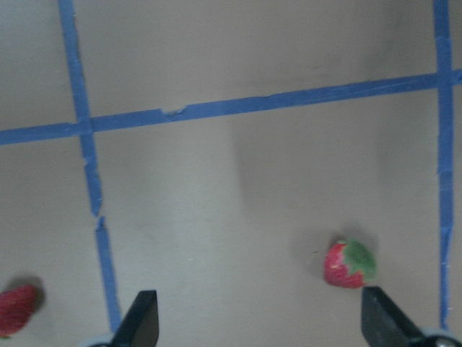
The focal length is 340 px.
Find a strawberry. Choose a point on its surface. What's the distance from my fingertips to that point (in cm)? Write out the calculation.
Where the fingertips would meet: pixel (257, 295), depth ≈ 16.0 cm
Strawberry: pixel (349, 263), depth ≈ 21.4 cm
Ahead = object depth - fingertip depth = 21.4 - 16.0 = 5.4 cm
Right of the fingertips ≈ 6.3 cm
Down from the fingertips ≈ -0.1 cm
Total distance = √(ahead² + right² + down²) = √(5.4² + 6.3² + (-0.1)²) = 8.3 cm
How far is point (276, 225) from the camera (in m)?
0.236
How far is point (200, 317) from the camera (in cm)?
24.6
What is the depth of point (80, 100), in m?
0.226
